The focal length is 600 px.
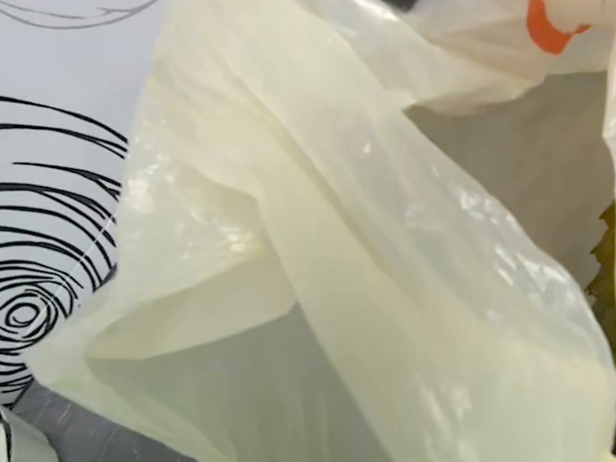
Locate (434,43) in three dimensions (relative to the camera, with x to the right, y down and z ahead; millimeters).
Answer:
(25, -35, 117)

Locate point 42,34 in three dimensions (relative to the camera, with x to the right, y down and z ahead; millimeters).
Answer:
(-182, -137, 518)

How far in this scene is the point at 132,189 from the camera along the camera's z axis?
0.529 ft

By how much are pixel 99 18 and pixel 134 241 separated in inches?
16.50

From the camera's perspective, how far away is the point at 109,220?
1.915 feet

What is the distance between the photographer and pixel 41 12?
51.3cm

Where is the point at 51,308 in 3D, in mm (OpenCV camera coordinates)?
(-194, 57, 583)

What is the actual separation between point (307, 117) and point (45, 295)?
0.50 meters

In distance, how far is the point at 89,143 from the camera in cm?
55.9

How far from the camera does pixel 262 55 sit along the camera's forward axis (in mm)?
135

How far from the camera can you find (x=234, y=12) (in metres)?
0.14

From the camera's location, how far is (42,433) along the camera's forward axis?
1.680ft

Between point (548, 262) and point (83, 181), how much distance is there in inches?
20.14

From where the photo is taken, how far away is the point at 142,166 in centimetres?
15.9

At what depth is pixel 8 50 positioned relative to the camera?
0.51m
